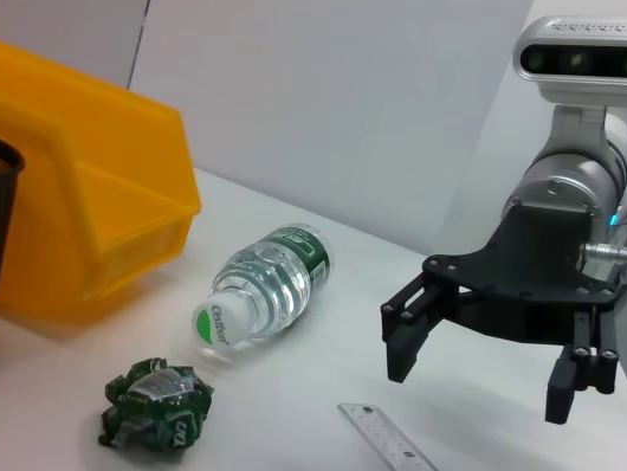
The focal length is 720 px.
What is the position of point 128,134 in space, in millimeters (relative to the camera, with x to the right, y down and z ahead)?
(-128, -70, 503)

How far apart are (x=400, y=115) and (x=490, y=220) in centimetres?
172.9

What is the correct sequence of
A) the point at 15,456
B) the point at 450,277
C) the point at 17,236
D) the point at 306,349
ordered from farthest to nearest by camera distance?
the point at 306,349, the point at 17,236, the point at 450,277, the point at 15,456

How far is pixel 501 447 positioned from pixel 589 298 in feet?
0.543

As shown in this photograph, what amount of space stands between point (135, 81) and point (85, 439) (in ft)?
1.895

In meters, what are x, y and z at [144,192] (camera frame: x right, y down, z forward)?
(-0.118, -0.030, 0.509)

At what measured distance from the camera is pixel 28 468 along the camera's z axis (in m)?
0.307

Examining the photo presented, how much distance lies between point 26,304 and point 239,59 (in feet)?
1.563

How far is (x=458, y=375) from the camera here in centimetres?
53.9

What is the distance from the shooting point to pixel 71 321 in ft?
1.424

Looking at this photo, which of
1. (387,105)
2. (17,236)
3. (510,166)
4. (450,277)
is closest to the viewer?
(450,277)

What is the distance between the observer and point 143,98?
0.502 m

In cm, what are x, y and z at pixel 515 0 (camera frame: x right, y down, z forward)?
(21.0, -24.5, 75.9)

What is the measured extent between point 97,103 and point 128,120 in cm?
2.5

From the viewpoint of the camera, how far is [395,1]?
776mm

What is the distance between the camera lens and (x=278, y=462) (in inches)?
14.42

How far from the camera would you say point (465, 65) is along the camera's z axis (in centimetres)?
78.2

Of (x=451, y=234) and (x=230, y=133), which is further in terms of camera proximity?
(x=451, y=234)

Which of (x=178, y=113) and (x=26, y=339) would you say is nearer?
(x=26, y=339)

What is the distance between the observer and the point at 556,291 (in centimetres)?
33.5

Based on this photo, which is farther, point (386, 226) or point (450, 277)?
point (386, 226)

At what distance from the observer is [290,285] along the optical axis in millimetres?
466

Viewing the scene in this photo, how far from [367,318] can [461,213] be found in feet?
6.385
